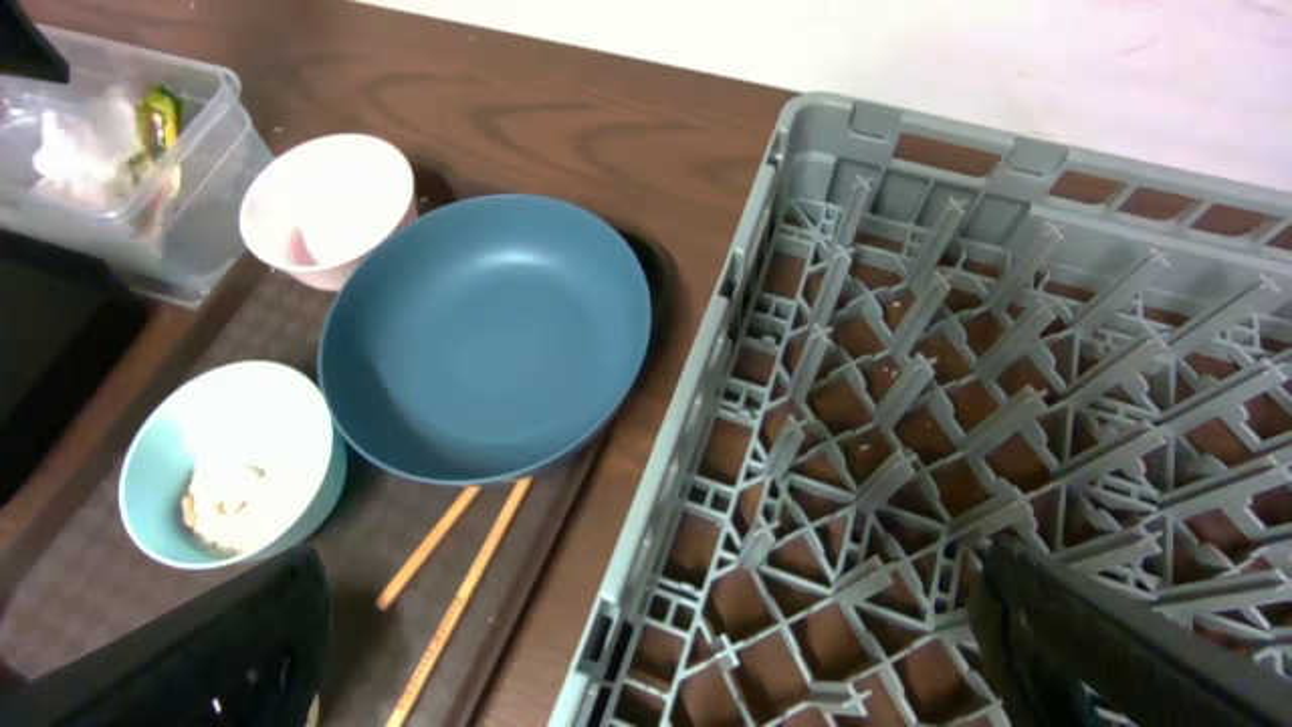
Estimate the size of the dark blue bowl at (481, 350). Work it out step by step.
Real size ≈ 20.1 cm
Opposite edges: (332, 407), (641, 272)
Size in the image = √((641 − 332)² + (407 − 272)²) = 337 px
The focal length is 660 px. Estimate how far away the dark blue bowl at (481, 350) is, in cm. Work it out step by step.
Distance from the camera = focal length × real size / size in the image = 660 × 20.1 / 337 = 39.4 cm
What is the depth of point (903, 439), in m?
0.399
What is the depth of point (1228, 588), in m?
0.299
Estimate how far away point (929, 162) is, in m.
0.420
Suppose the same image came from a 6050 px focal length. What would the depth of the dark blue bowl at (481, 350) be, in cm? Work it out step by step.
Distance from the camera = focal length × real size / size in the image = 6050 × 20.1 / 337 = 360.8 cm
